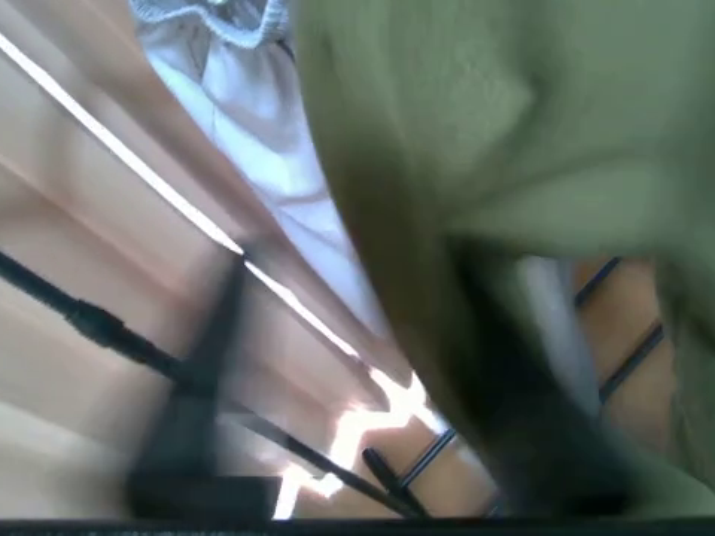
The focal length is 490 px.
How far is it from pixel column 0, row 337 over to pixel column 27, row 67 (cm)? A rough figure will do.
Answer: 33 cm
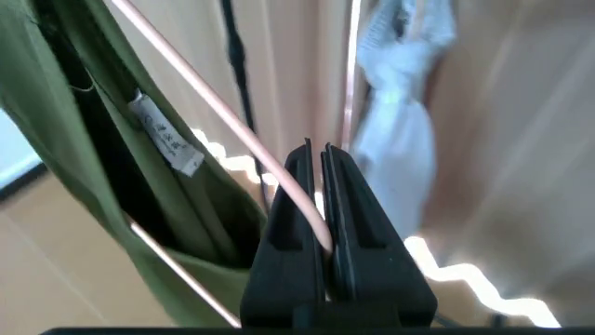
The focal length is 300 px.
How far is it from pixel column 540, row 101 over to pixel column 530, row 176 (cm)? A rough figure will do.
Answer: 19 cm
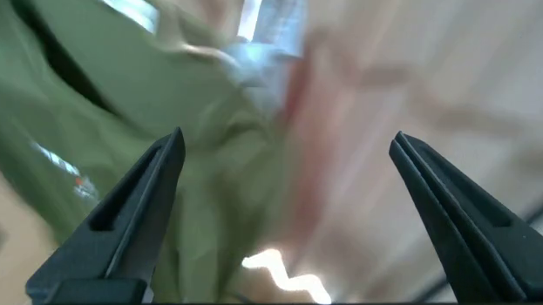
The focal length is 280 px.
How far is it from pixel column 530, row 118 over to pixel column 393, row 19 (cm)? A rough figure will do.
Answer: 31 cm
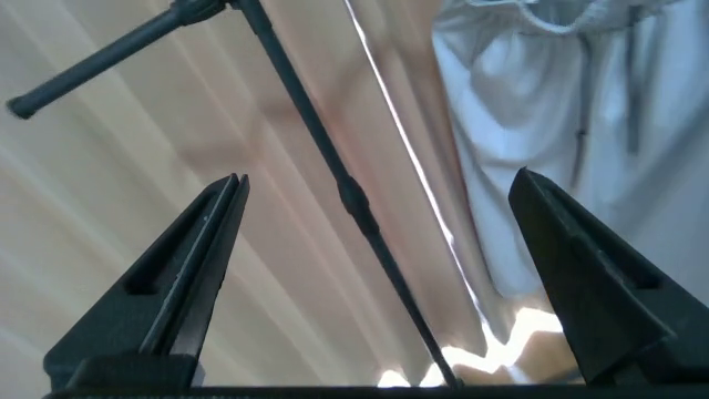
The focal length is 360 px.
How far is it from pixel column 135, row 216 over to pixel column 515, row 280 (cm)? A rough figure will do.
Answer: 80 cm
